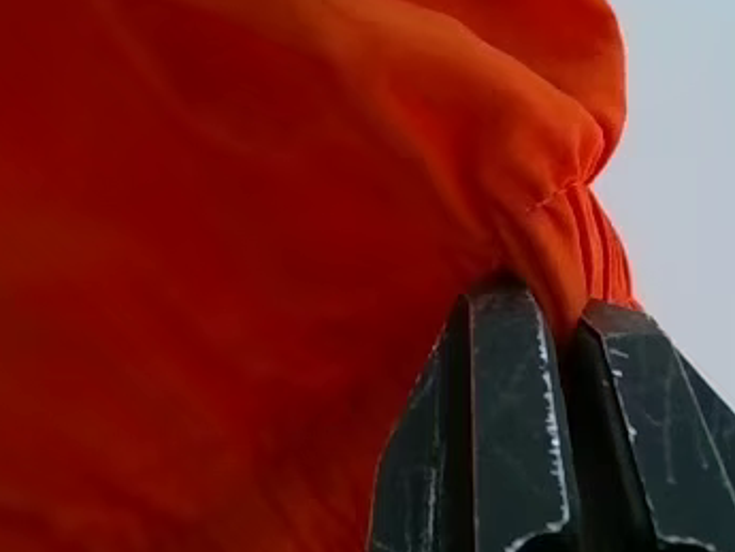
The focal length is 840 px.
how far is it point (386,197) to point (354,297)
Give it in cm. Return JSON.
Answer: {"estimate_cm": 1.5}
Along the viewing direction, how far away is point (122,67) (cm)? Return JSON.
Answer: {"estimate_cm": 11.3}
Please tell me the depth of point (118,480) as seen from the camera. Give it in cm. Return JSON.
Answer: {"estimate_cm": 12.1}
